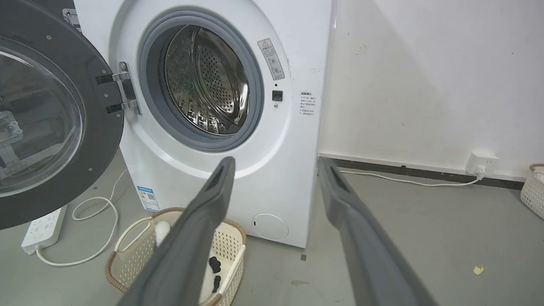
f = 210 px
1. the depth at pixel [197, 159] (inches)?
The camera is 23.4 inches from pixel [197, 159].
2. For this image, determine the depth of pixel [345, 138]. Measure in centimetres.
The depth is 97.6 centimetres.
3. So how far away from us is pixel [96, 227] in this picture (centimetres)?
Its depth is about 73.2 centimetres.
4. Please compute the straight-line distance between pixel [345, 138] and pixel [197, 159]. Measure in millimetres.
The distance is about 685 millimetres.
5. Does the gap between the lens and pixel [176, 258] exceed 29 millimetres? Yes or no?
Yes.
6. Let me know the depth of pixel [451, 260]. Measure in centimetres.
Approximately 59.9 centimetres.
